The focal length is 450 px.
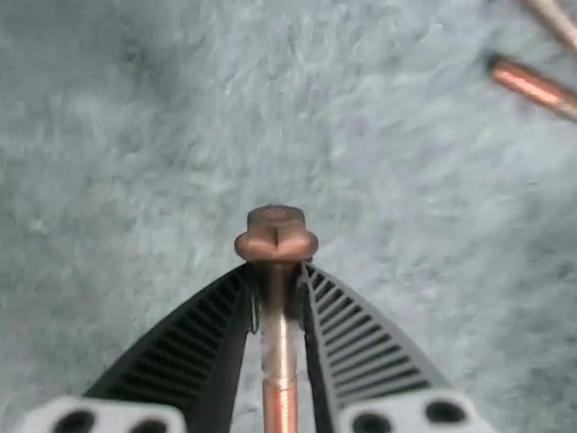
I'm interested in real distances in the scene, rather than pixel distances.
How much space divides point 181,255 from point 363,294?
0.085 meters

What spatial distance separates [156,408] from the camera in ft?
0.255

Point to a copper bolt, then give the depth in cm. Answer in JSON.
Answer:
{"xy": [275, 239], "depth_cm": 11.7}

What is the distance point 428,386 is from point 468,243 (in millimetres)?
130

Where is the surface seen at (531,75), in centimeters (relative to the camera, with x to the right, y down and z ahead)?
(9.2, -5.3, 17.2)

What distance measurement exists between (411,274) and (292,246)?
0.106m

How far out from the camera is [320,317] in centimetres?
10.5

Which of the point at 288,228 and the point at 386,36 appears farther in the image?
the point at 386,36

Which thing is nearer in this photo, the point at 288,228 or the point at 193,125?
the point at 288,228

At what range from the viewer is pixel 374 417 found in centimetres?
7.8

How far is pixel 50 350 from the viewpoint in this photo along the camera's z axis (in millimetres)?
225

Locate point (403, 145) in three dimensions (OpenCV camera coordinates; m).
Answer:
(0.047, -0.029, 0.186)

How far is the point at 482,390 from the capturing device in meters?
0.229

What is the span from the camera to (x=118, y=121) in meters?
0.183

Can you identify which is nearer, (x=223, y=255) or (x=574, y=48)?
(x=574, y=48)

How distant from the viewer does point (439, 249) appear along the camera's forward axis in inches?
7.99

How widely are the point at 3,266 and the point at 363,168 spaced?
0.169 meters

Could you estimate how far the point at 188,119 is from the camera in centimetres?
18.3
